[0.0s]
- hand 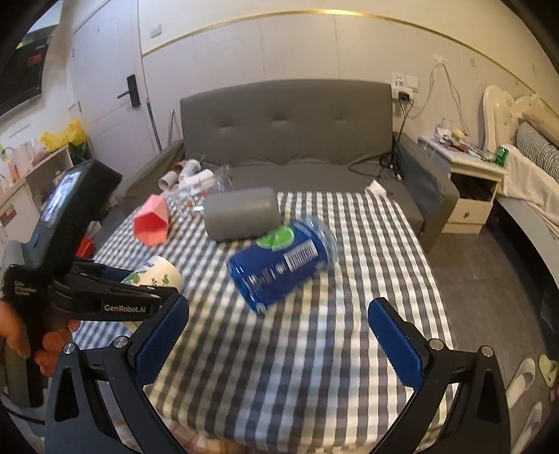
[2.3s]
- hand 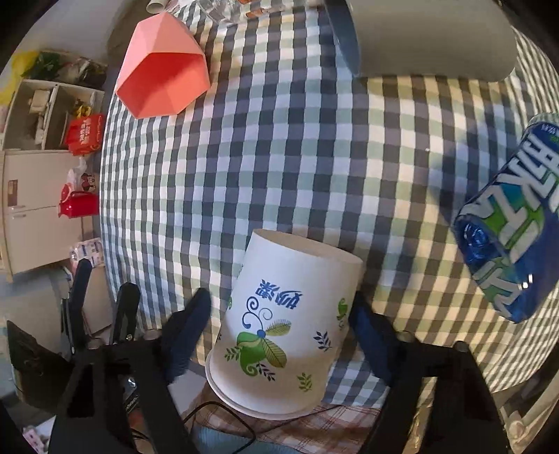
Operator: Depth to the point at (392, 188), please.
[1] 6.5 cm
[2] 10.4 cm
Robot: 2
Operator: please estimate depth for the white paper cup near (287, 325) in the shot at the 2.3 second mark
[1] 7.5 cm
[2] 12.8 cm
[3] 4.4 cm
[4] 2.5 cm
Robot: 1
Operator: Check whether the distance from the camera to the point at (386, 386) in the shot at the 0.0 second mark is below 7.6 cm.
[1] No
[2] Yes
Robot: 1
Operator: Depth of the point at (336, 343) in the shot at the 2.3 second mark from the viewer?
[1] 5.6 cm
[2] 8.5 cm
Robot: 2
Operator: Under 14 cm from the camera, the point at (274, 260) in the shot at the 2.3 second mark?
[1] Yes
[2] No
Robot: 1
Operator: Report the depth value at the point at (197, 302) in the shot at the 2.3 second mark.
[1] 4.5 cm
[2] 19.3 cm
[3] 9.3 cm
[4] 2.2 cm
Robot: 3
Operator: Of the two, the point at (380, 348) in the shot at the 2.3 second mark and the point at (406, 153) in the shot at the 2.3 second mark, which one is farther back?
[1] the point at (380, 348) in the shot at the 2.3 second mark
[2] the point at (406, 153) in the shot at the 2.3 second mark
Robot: 2
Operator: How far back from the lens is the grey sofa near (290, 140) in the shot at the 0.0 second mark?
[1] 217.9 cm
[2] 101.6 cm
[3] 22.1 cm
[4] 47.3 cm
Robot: 2
